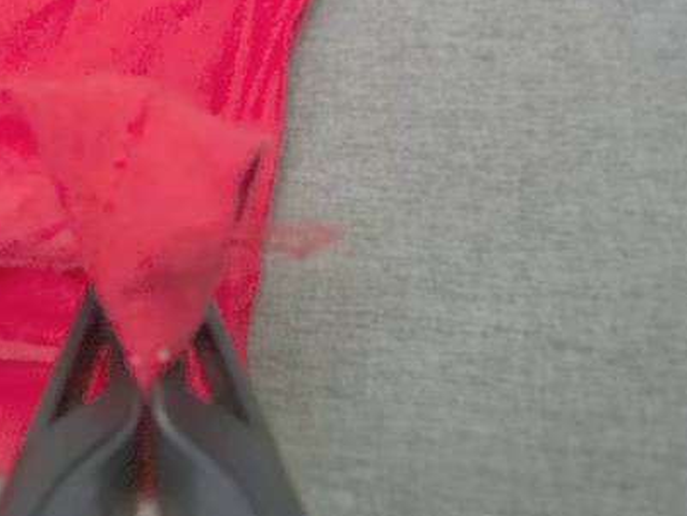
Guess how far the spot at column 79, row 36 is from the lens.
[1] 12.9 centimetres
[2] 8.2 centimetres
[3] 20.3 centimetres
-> 3
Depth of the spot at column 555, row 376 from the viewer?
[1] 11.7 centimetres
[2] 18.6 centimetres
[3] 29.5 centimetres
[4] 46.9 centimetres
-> 2
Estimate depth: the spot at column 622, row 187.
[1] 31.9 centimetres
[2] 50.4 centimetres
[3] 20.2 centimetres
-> 3
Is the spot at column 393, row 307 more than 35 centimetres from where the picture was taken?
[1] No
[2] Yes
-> 1
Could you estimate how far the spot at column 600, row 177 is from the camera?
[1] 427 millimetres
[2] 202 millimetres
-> 2
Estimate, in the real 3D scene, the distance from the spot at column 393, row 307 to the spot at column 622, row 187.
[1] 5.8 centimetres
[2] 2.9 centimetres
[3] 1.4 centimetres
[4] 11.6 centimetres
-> 1
